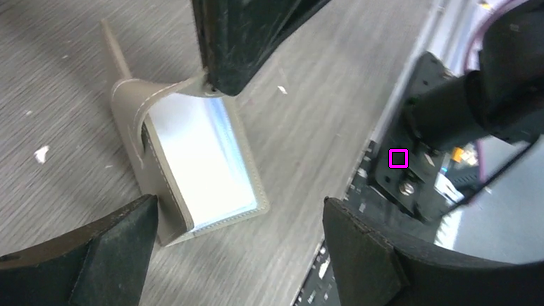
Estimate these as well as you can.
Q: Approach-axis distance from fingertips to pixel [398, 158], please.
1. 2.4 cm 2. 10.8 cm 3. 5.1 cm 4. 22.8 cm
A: 2
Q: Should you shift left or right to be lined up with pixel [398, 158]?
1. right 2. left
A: 1
